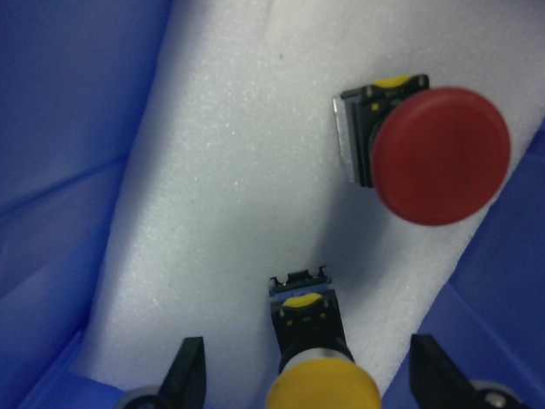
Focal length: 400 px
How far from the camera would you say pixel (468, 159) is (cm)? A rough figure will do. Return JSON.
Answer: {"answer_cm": 11}
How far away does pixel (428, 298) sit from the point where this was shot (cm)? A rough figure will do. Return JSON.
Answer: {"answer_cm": 20}
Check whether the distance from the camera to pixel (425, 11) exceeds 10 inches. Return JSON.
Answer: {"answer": false}
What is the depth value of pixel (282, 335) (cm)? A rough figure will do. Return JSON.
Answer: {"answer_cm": 16}
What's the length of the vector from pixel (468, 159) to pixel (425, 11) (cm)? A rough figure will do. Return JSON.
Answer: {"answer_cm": 10}
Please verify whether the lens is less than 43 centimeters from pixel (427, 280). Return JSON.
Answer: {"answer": true}
